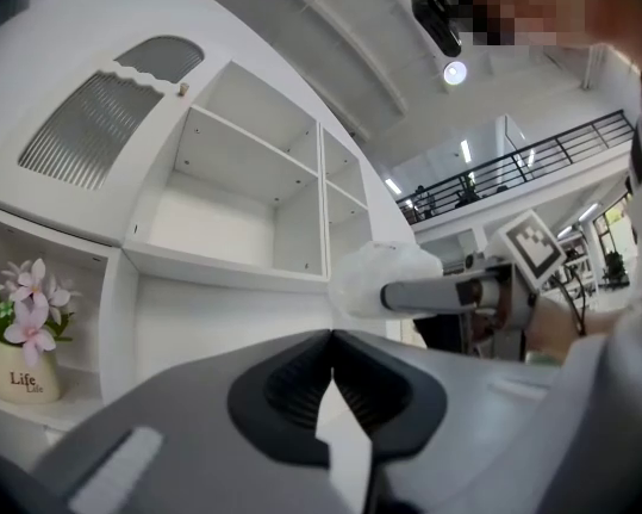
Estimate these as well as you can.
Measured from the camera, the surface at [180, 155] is 381 millimetres away.
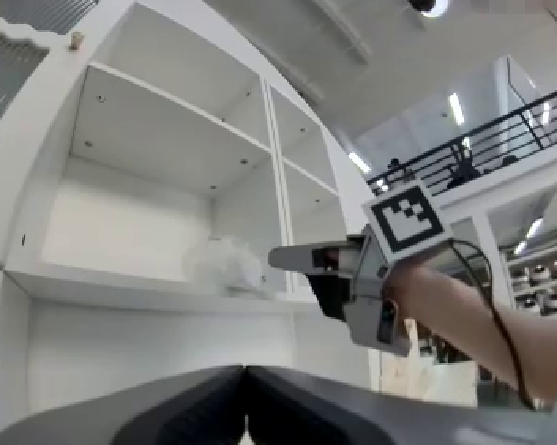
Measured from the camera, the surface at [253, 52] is 1430 millimetres away.
